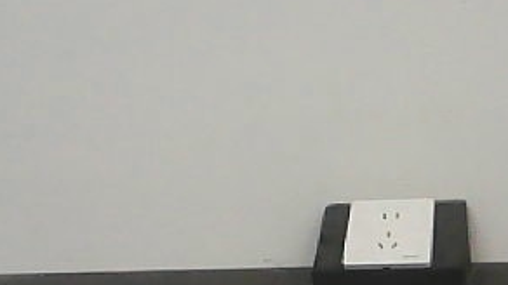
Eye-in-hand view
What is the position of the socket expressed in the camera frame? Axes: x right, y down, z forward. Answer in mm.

(7, 3, 836)

